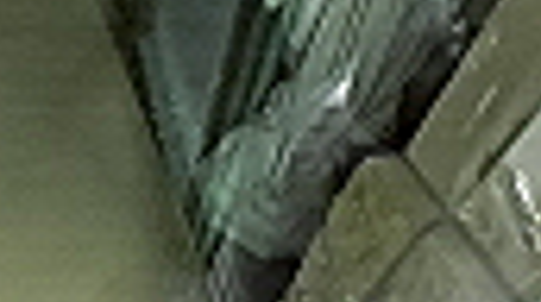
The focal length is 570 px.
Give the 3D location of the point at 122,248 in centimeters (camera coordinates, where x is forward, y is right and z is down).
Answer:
(143.9, -37.9, 25.0)

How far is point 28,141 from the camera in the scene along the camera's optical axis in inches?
61.70

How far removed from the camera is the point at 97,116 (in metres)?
1.671

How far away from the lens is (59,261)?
137.8 centimetres

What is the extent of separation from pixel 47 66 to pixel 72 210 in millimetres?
540

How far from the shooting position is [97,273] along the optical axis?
138.3 centimetres

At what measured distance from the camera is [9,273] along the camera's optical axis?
1.333 metres

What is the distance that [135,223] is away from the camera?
1.487m

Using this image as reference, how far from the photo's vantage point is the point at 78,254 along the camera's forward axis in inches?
55.26

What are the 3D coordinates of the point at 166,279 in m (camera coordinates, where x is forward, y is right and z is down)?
(1.410, -0.259, 0.320)

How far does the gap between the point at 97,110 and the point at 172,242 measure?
1.650ft

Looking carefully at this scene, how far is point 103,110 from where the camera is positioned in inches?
66.72

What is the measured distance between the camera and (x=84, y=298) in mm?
1339

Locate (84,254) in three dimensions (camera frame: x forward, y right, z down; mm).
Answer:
(1409, -469, 263)
